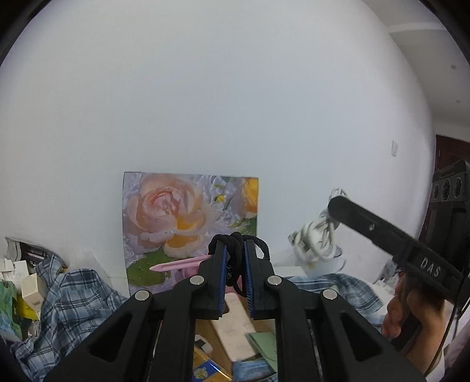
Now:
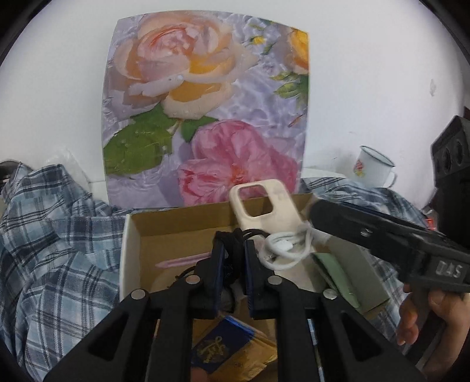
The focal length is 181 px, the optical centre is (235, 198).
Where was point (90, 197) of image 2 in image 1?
[117, 294]
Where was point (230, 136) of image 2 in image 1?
hidden
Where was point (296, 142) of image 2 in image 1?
hidden
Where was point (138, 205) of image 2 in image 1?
hidden
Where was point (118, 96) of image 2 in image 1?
[134, 239]
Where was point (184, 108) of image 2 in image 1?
[176, 251]
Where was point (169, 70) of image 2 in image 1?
[164, 226]
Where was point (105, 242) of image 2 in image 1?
hidden
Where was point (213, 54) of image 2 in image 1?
[191, 214]
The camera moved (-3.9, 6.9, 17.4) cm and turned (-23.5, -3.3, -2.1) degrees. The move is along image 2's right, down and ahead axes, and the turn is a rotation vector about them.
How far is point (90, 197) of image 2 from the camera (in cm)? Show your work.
Same point in image 1: (117, 294)
Lens distortion: too large to triangulate
Depth by eye ~ 20.7 cm
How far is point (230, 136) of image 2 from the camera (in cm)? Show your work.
Same point in image 1: hidden, so can't triangulate
Depth by eye ~ 22.9 cm
